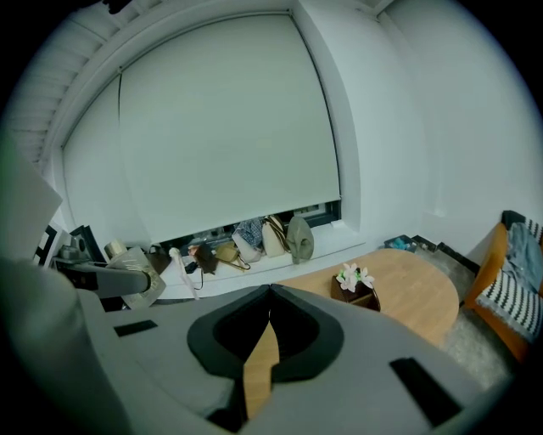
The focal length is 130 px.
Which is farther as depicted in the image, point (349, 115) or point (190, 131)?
point (190, 131)

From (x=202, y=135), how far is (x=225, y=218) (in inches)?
24.65

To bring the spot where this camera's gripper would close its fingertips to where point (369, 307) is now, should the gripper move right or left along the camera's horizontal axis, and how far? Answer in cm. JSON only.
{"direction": "right", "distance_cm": 32.8}

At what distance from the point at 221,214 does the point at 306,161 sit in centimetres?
74.4

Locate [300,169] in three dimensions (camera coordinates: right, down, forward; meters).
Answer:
(0.214, -0.363, 0.892)

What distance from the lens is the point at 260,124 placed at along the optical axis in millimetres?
765

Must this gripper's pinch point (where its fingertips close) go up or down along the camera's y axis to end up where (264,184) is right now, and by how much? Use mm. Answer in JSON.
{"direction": "up", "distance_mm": 298}

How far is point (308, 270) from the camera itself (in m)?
0.933

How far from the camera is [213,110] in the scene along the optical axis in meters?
0.691

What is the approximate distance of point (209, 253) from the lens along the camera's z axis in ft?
2.825

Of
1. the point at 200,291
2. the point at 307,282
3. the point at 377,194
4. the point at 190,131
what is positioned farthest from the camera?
the point at 200,291

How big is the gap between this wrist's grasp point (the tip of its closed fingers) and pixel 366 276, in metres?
0.414

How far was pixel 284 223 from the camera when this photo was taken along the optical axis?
1.138 metres

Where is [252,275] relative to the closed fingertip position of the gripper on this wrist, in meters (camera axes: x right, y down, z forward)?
(-0.136, 0.370, 0.806)

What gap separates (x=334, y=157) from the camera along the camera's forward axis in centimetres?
89.0

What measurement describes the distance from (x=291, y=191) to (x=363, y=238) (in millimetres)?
691

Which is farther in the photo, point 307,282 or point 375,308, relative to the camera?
point 307,282

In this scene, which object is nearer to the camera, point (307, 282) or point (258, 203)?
point (307, 282)

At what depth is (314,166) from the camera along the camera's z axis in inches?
35.31

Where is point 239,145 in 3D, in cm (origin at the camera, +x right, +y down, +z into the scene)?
(-21.7, -50.1, 79.4)

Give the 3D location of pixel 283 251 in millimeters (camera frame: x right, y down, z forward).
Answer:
(84, 225, 864)

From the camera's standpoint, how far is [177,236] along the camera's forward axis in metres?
0.940

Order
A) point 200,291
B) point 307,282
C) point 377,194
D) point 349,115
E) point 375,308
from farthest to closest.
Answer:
1. point 200,291
2. point 377,194
3. point 349,115
4. point 307,282
5. point 375,308

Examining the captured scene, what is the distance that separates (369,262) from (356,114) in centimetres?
89.8

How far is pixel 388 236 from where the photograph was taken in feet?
2.981

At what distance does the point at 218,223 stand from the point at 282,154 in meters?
0.697

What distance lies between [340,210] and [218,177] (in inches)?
41.24
